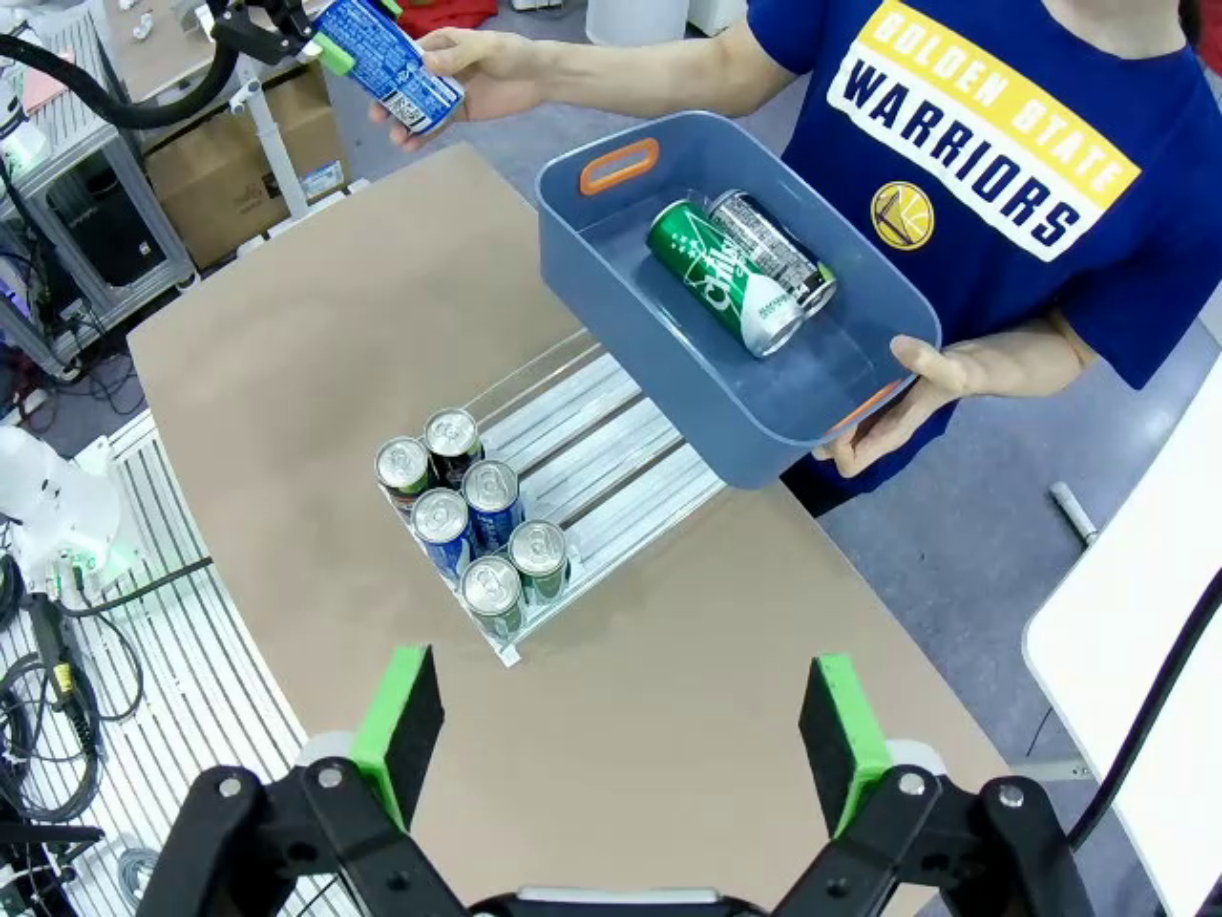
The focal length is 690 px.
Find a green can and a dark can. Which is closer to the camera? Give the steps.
Green can: pixel (701, 256), depth: about 49.8 cm
Dark can: pixel (489, 486), depth: about 60.7 cm
Comparison: 49.8 < 60.7
Answer: green can
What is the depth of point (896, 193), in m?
0.535
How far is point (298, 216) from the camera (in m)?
1.896
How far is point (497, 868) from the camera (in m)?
0.608
